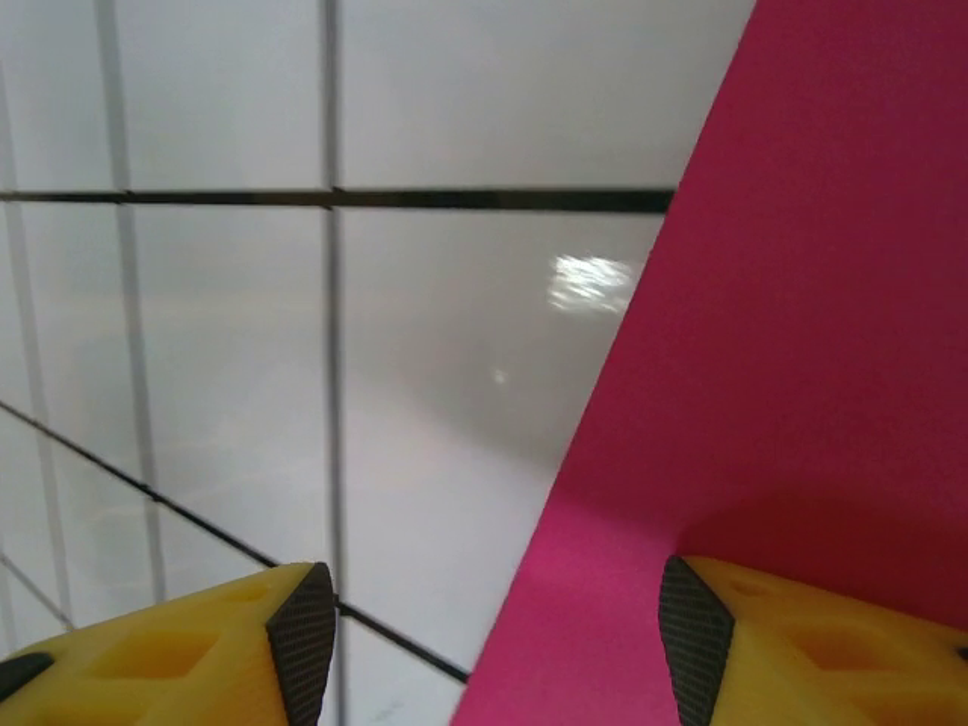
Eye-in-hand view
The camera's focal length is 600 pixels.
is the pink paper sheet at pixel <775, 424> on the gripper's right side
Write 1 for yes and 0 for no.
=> 1
